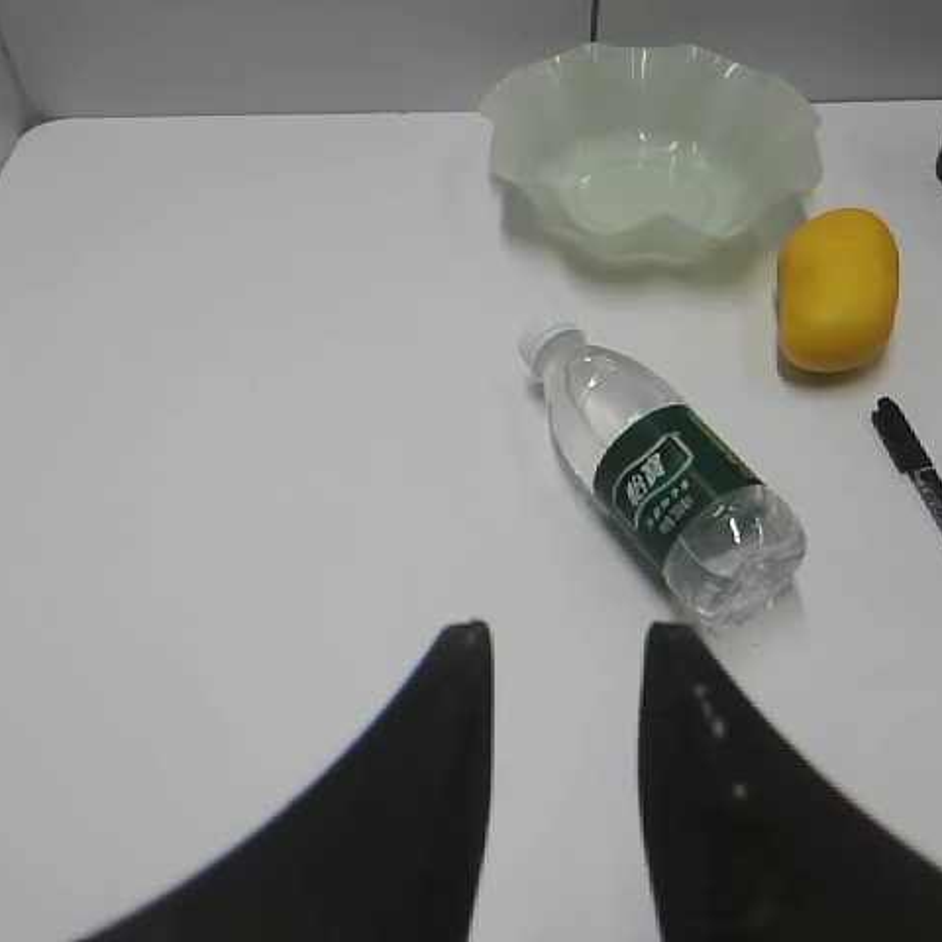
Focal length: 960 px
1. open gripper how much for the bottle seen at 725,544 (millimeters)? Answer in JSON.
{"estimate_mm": 55}
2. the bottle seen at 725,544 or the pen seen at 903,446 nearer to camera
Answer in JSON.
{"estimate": "bottle"}
